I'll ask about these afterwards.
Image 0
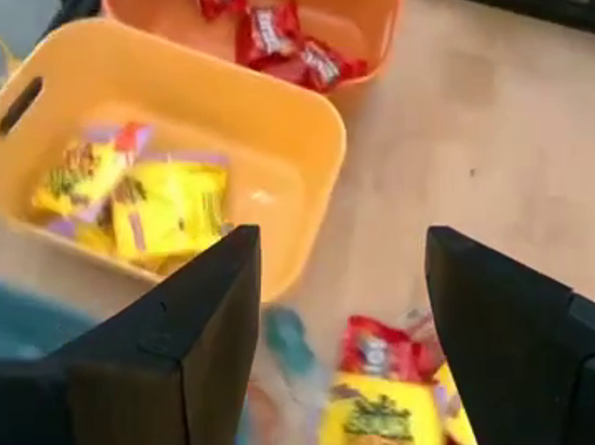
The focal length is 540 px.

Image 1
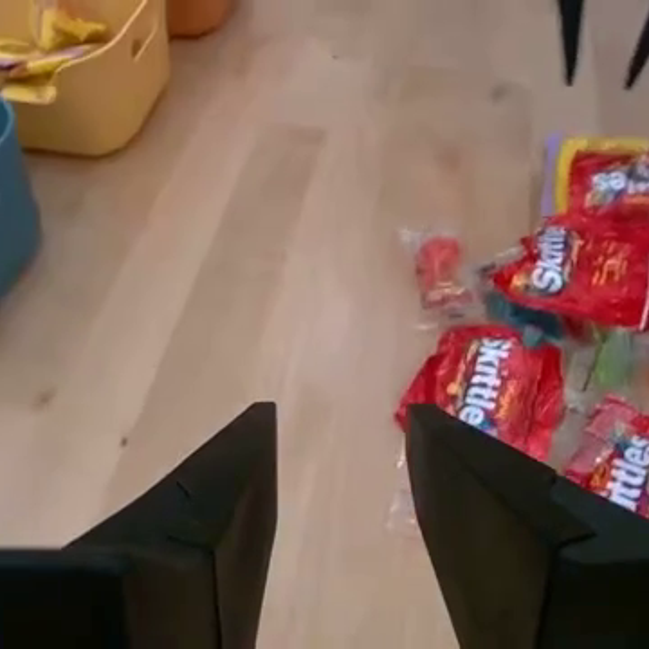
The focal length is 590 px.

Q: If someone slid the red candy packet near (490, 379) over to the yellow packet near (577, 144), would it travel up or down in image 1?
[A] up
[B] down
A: A
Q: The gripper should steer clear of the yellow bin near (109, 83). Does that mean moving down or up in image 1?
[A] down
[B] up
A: A
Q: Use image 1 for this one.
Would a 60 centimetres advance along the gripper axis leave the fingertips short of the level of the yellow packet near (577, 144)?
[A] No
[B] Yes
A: A
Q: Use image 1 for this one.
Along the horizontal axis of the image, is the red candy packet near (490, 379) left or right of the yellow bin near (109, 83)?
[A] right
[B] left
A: A
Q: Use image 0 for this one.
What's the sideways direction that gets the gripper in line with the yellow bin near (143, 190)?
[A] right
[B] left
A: B
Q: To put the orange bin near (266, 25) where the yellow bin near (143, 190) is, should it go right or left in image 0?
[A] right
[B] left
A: B
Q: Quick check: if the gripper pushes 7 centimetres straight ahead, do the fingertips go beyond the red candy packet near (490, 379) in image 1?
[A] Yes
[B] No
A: B
